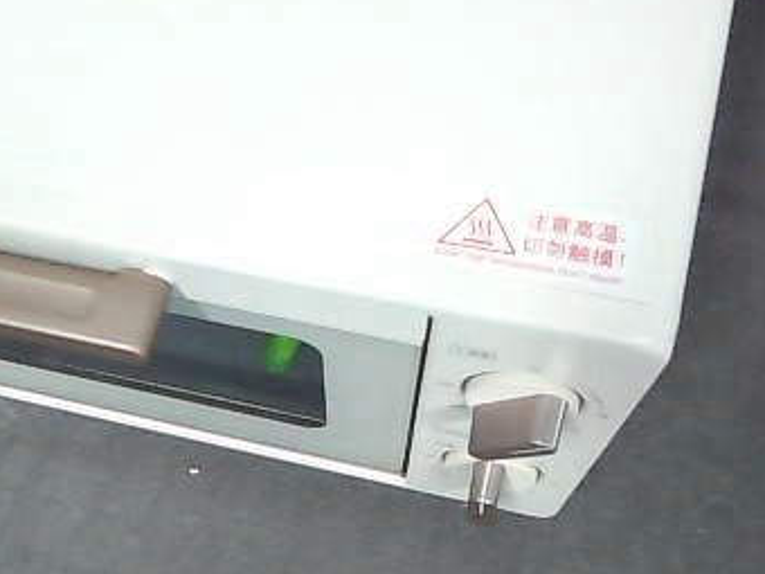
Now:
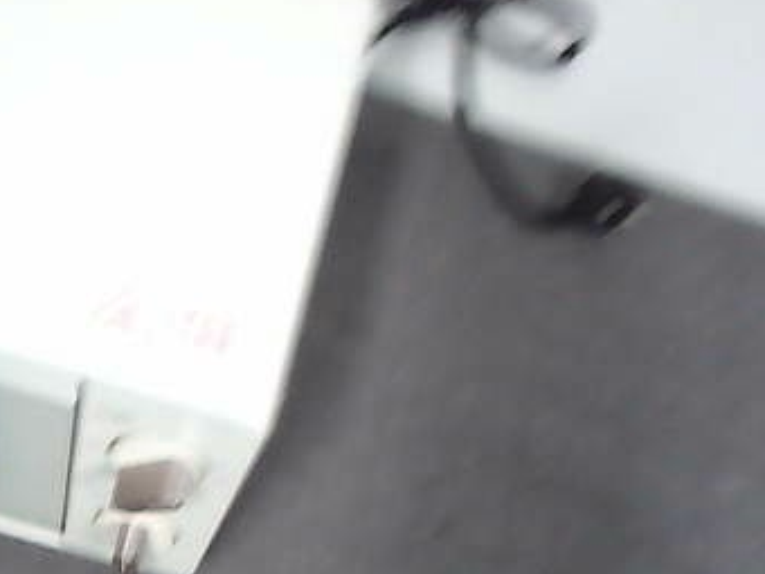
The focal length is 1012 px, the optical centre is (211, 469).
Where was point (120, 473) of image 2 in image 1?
[477, 412]
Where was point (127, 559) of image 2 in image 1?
[485, 499]
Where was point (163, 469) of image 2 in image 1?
[531, 404]
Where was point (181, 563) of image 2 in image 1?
[548, 499]
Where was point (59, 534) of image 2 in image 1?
[403, 476]
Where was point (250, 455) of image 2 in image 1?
[644, 384]
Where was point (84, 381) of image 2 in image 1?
[432, 316]
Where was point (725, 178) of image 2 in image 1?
out of view
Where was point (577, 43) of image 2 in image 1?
out of view
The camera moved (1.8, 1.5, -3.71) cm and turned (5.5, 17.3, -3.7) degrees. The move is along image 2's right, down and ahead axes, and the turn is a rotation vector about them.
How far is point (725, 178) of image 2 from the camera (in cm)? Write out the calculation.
Same point in image 1: out of view, so can't triangulate
Estimated depth ≈ 67.5 cm
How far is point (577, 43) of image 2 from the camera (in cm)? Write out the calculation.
Same point in image 1: out of view, so can't triangulate
Estimated depth ≈ 59.9 cm
